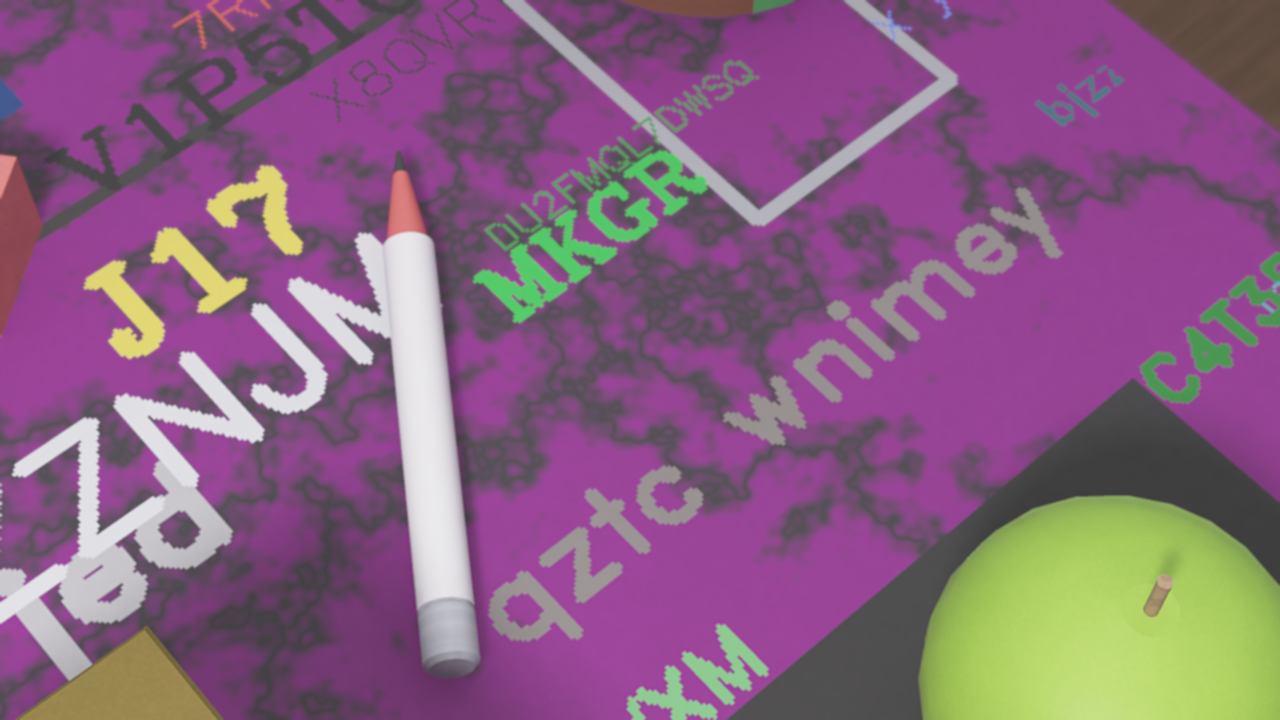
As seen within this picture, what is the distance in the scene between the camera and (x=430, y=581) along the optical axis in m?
0.388

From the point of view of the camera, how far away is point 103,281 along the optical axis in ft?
1.424

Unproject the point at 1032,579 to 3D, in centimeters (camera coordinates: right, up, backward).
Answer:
(6.3, -3.5, -33.9)

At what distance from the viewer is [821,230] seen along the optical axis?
44.3cm

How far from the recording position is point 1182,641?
1.080 ft

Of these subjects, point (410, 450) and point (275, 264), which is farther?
point (275, 264)

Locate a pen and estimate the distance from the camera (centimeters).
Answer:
(428, 441), 40.3 centimeters

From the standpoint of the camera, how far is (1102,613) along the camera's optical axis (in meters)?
0.332

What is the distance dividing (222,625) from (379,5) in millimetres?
154

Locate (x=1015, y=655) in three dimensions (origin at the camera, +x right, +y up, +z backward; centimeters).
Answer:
(6.0, -4.7, -33.4)

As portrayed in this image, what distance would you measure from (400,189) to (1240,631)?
195 millimetres

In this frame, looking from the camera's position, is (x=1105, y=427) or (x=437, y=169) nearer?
(x=1105, y=427)

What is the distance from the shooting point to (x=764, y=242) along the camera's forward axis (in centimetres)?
44.1

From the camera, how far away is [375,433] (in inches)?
16.37

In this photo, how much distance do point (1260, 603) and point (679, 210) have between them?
15.8 centimetres

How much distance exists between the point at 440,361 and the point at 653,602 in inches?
2.53

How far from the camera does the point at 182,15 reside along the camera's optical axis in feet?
1.551

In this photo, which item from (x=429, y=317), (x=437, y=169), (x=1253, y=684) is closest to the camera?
(x=1253, y=684)
